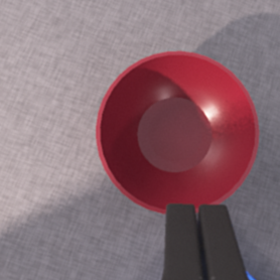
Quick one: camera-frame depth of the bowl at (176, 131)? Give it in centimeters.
28.2 centimeters.
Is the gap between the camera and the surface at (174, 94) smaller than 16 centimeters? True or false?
False.
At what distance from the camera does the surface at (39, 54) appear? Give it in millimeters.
295 millimeters.
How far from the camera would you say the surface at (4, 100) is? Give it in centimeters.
29.3 centimeters.
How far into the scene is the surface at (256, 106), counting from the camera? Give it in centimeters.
28.5 centimeters.
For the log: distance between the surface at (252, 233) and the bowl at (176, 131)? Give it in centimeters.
10.7 centimeters.
